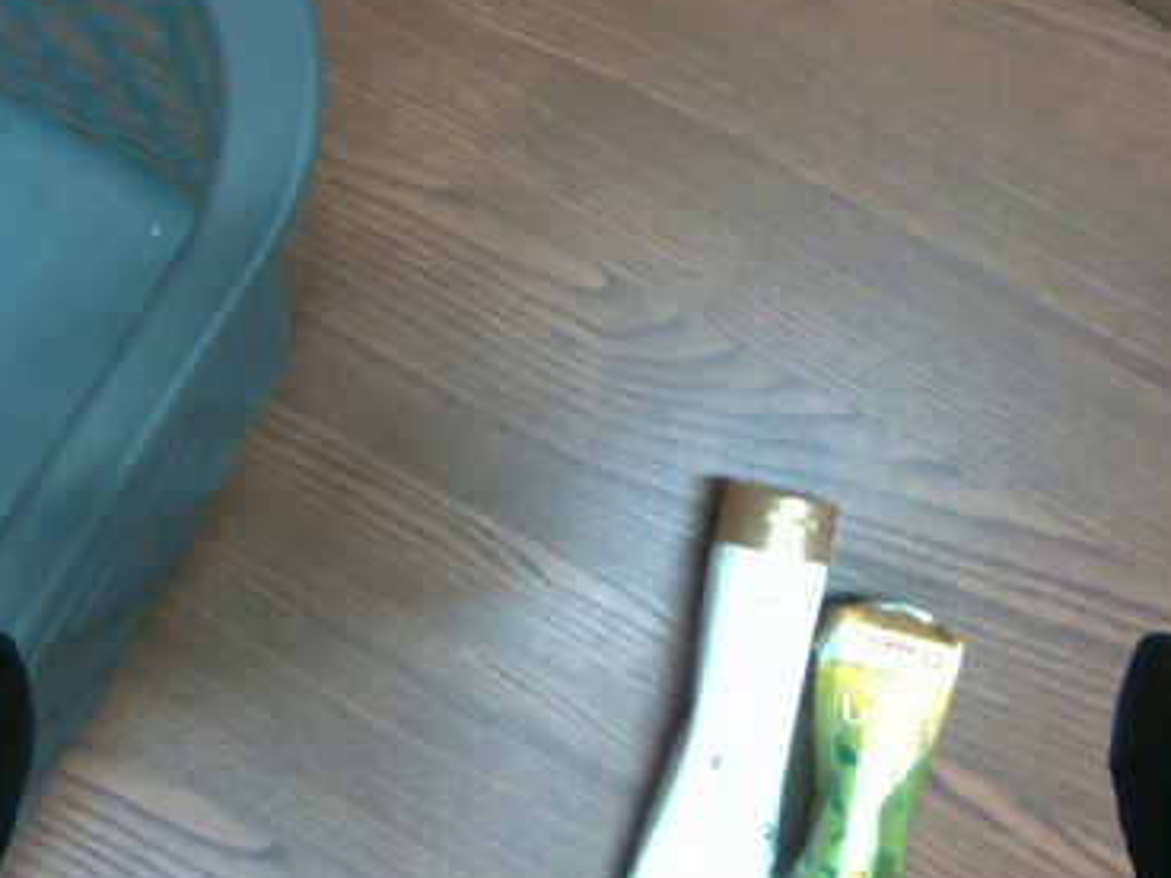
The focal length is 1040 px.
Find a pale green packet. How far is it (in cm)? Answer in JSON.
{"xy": [886, 663], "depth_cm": 41.8}
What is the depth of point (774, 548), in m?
0.427
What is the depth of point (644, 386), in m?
0.470
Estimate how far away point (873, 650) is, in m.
0.420
